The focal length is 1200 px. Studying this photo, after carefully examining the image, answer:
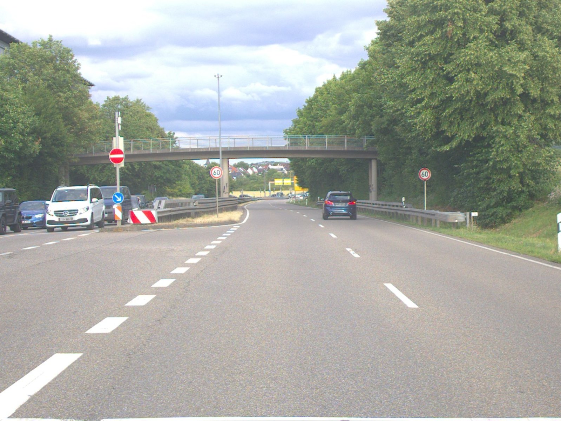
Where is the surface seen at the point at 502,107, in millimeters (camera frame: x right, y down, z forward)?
(9186, -4219, 49558)

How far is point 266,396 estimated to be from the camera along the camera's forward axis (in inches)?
346

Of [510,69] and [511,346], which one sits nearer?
[511,346]

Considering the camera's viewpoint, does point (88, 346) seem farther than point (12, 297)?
No

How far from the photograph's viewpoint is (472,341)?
12141 mm

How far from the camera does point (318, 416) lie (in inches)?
315

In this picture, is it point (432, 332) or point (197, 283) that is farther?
point (197, 283)

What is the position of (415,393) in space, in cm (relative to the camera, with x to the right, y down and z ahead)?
(102, 137, 903)

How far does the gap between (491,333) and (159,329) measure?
359 cm

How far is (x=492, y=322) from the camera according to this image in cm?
1391

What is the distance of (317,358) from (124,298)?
6.42m

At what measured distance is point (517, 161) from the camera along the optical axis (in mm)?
49077

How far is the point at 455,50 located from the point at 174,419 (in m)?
43.3

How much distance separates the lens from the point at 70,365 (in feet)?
34.2

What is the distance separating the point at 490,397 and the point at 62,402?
3116 mm

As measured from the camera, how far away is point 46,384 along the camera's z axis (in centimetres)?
944

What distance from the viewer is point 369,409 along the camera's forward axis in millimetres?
8373

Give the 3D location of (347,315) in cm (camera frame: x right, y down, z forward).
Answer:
(82, 128, 1463)

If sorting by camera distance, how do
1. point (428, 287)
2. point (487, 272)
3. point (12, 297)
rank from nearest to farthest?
point (12, 297) < point (428, 287) < point (487, 272)

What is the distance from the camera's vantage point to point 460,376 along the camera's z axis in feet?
32.2

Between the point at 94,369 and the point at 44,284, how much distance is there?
383 inches

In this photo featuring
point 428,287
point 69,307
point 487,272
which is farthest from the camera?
point 487,272

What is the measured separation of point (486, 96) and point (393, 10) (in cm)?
1075
